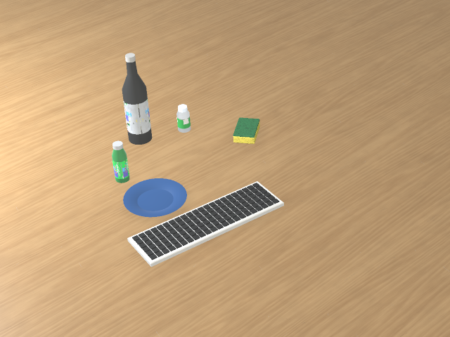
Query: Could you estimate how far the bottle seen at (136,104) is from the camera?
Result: 2.54 m
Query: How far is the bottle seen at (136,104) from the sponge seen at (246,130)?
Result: 0.36 m
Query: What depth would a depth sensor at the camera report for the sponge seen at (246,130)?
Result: 2.60 m
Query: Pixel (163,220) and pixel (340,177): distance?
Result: 0.54 m
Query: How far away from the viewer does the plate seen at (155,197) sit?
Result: 2.38 m
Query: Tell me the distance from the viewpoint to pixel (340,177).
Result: 2.43 m
